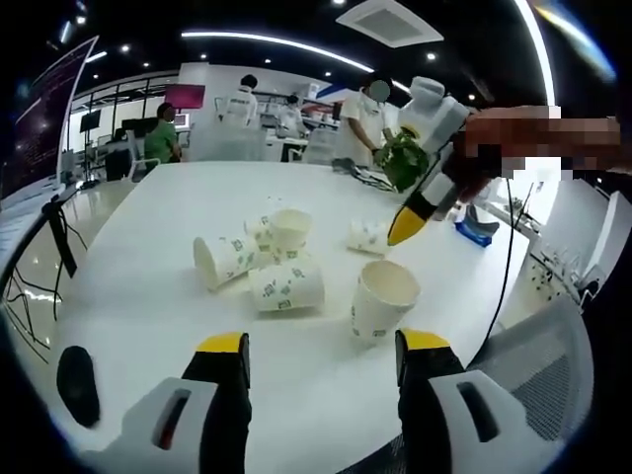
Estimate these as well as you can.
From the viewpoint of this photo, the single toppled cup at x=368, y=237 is 42.6 cm away.
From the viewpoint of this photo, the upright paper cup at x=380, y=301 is 19.6 cm away.
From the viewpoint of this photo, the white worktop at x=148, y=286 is 22.6 cm away.
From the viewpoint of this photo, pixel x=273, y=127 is 356.9 cm away.
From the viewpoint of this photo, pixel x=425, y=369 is 6.4 cm away.
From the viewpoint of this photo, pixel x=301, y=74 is 349.5 cm away.
